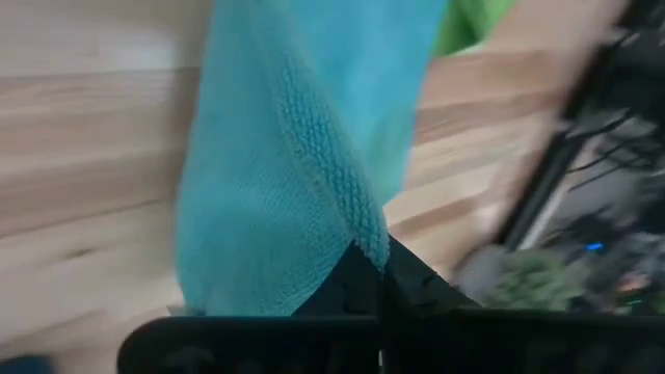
Looking at point 361,178 and point 361,25, the camera sits closer to point 361,178.
Along the camera's viewing axis, point 541,32 is 306 mm out.
Straight-line distance, point 167,117 to point 538,264: 502 mm.
